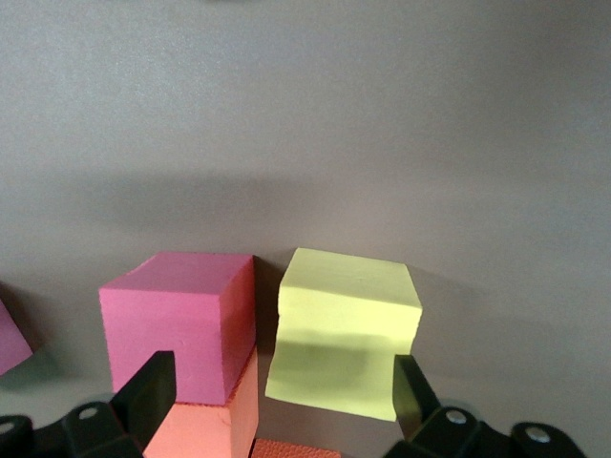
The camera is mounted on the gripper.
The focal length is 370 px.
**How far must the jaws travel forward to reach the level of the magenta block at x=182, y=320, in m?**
0.007

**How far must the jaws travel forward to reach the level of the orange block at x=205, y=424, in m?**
0.016

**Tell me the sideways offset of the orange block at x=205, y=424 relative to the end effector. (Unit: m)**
left 0.041

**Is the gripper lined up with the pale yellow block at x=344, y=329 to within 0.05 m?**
yes

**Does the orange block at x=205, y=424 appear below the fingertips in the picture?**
yes

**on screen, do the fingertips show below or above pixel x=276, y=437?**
above

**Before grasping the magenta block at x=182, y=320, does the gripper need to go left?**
yes

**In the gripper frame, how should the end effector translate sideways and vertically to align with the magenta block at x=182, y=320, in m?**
left 0.047, up 0.022

